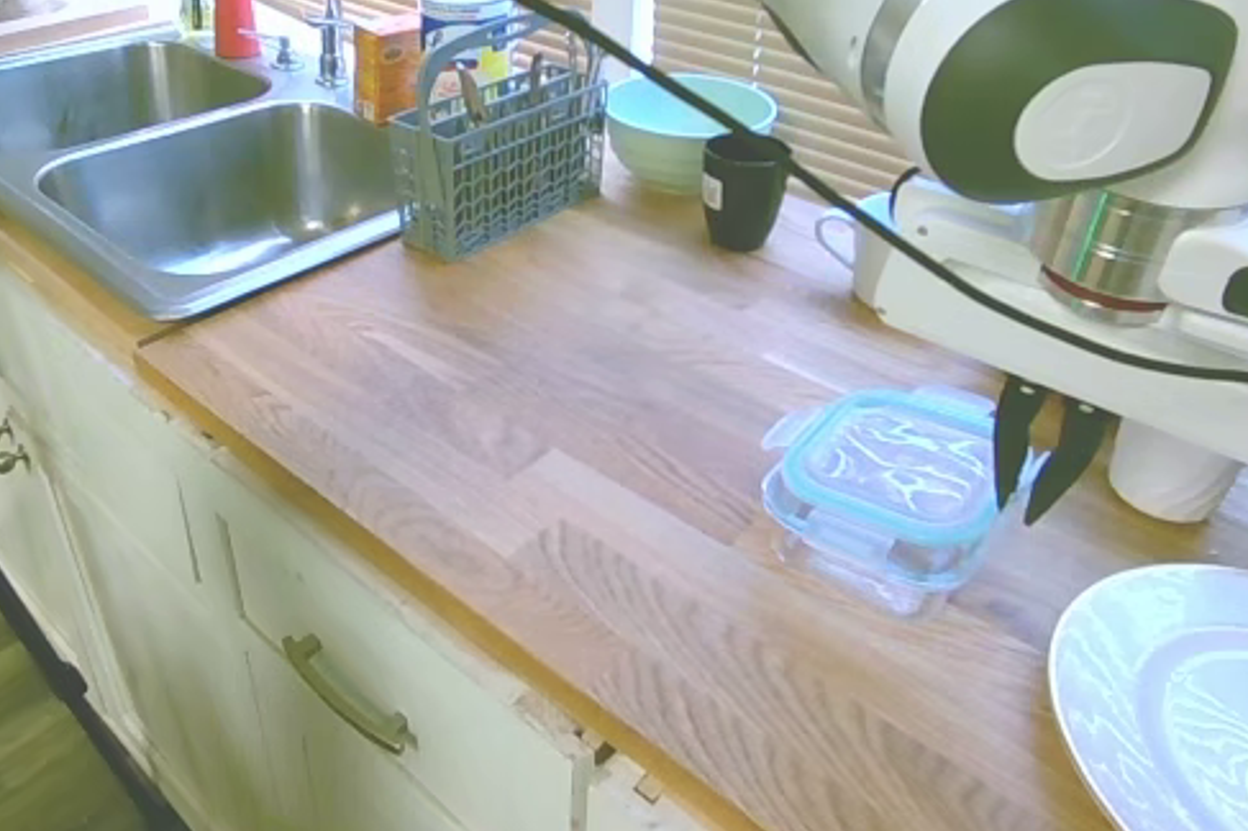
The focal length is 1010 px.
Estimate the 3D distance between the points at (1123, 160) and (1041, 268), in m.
0.122
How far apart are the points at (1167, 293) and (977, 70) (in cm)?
15.4
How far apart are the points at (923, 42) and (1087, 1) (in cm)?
5.1
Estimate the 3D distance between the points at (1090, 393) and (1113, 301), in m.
0.062
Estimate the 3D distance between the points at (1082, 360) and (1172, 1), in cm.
19.7
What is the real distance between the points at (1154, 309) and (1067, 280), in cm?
3.5
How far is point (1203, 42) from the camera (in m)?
0.330
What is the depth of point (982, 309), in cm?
49.2
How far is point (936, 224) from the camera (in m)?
0.488
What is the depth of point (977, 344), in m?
0.503
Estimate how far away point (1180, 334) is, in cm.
44.0
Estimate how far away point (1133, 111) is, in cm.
34.0
